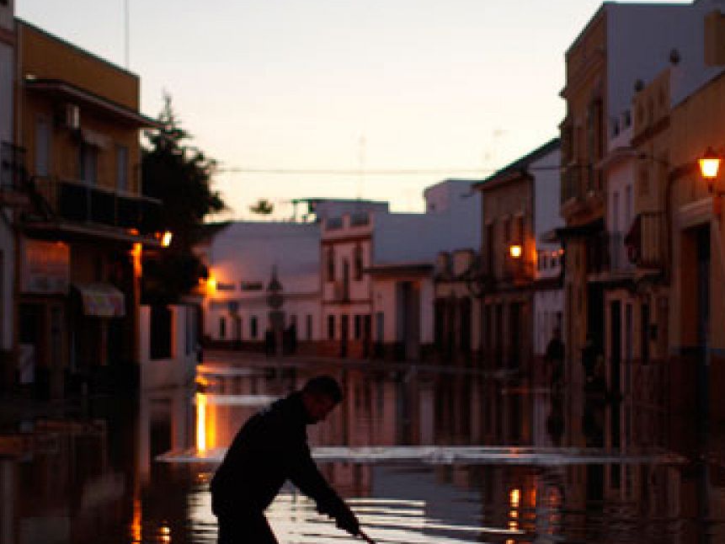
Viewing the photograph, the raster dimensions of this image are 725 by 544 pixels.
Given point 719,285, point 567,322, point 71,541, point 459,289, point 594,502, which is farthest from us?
point 459,289

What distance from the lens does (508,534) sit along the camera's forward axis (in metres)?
13.5

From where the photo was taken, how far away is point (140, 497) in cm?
1626

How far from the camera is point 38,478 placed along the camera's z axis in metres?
18.3

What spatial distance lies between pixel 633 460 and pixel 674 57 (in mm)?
17581

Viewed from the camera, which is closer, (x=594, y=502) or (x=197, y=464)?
(x=594, y=502)

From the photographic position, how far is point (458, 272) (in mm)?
78086

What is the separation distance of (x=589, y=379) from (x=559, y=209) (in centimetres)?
1601

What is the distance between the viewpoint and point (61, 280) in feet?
130

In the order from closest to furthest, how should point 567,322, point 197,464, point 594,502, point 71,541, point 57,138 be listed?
point 71,541 < point 594,502 < point 197,464 < point 57,138 < point 567,322

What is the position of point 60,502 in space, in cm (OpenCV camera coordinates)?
(-275, 210, 1575)

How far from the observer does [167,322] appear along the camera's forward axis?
1926 inches

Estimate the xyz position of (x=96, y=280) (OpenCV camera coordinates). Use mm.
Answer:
(-6648, 221, 43341)

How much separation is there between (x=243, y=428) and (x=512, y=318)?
6056 centimetres

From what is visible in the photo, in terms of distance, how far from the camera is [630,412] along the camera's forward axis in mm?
34583

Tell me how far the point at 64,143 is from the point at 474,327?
3865 centimetres

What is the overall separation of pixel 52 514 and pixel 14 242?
75.4 ft

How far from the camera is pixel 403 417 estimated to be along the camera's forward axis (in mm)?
32463

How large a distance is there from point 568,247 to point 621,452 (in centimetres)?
3027

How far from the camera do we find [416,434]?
27028mm

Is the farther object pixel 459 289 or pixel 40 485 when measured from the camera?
pixel 459 289

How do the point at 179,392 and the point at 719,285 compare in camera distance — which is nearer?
the point at 719,285

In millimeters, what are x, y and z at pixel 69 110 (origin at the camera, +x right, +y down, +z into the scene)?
(-6591, -3627, 39055)
